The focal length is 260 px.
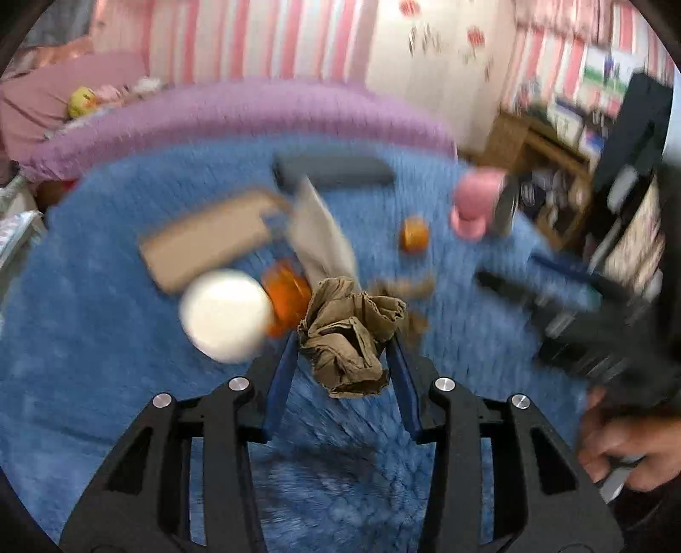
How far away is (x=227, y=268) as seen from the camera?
18.9 cm

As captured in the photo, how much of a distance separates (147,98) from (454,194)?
6.378ft

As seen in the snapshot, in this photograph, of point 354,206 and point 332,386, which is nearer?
point 332,386

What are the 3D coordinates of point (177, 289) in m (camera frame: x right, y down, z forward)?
(-0.117, 0.013, 0.164)

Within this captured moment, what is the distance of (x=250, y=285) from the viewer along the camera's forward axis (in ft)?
0.54

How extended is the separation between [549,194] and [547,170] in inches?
8.90

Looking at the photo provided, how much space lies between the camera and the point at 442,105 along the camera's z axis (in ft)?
6.66

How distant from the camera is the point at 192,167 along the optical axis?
0.918 ft

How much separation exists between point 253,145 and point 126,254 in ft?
0.80

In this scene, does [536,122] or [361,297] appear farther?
[536,122]

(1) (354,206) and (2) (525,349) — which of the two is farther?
(1) (354,206)

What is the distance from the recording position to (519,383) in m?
0.15

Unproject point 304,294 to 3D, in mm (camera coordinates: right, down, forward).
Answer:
(-22, 14, 160)

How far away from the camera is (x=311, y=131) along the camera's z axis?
81.8cm

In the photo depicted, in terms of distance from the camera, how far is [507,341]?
0.18 metres

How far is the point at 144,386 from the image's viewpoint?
4.38 inches

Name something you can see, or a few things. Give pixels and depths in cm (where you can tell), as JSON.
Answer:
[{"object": "crumpled brown paper", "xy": [348, 336], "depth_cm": 9.3}, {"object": "blue quilted cover", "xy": [106, 361]}]

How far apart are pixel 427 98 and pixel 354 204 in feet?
7.94
